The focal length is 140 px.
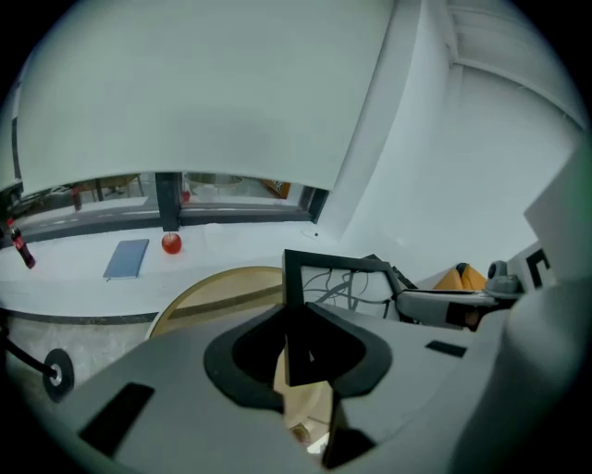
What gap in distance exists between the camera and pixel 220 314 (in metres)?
0.327

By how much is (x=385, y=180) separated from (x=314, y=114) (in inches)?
22.39

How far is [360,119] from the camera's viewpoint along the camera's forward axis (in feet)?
2.081

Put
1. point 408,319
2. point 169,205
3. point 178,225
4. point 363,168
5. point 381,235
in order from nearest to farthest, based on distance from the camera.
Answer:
point 408,319 → point 169,205 → point 178,225 → point 363,168 → point 381,235

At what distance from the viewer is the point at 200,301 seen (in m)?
0.322

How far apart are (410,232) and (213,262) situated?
177.9 centimetres

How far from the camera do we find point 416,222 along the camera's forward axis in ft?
4.017

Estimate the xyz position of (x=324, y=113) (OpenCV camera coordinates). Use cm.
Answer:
(13.5, -58.5, 52.5)

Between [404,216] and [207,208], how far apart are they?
180.3 centimetres

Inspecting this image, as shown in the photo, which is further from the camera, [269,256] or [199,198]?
[199,198]

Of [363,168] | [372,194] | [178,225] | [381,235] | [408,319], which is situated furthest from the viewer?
[381,235]

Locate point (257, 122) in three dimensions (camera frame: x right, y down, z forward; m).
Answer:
(-0.144, -0.436, 0.434)

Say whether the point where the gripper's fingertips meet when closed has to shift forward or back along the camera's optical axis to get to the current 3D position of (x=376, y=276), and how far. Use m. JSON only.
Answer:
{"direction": "forward", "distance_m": 0.043}

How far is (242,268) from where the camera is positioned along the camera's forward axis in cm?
44.3

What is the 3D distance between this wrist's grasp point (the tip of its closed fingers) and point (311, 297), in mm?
15

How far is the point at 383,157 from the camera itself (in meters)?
0.625

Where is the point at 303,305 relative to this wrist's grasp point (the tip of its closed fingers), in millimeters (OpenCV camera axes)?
(-1, 4, 3)

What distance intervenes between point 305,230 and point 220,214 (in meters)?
0.524

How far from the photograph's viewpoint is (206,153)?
0.410 m

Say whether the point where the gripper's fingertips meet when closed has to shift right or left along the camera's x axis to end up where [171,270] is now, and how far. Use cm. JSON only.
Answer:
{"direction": "left", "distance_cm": 45.2}

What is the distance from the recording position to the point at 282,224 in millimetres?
898

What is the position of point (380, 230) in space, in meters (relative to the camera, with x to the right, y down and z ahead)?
(0.817, -0.072, 1.225)

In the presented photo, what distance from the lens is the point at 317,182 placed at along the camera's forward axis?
2.500ft

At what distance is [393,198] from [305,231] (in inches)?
30.79

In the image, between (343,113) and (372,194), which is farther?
(372,194)

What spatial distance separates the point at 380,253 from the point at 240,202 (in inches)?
65.00
